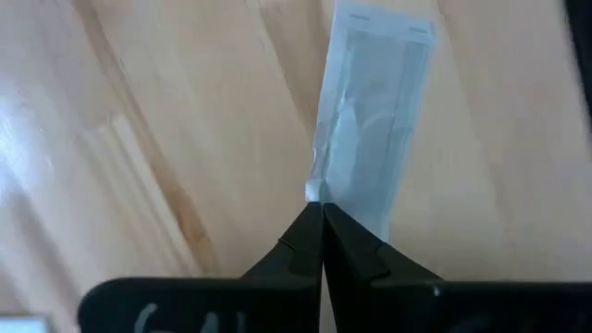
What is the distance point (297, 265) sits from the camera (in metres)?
0.063

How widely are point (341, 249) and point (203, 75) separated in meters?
0.125

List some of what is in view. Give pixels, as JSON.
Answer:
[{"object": "narrow white strip wrapper", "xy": [376, 110]}]

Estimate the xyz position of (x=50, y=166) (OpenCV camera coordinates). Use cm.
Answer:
(-14.9, -0.2, 17.8)

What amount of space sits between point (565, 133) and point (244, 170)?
168mm

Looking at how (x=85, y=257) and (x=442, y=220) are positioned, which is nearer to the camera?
(x=442, y=220)

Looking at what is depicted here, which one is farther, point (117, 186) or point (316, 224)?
point (117, 186)

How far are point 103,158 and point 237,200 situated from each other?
0.272ft

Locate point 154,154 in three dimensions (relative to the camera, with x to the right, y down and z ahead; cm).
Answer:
(-8.2, -0.9, 17.1)

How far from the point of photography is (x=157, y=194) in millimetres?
176

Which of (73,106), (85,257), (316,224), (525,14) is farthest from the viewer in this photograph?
(85,257)

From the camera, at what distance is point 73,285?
0.637 ft

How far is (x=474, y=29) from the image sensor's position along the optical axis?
14.4 cm

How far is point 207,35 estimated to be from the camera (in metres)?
0.155

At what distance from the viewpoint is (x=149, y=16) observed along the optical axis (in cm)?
15.5

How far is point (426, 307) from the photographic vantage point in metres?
0.040

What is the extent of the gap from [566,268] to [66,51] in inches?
11.89

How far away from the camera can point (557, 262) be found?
0.165 m
